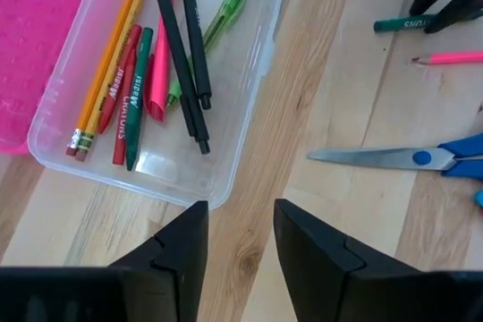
1. Would the centre of the photo get closer to the green crayon if the green crayon were nudged slightly rightward? Return JSON.
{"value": "yes"}
2. Which direction, left or right, would a camera pan that heads toward the green crayon? Return JSON.
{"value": "left"}
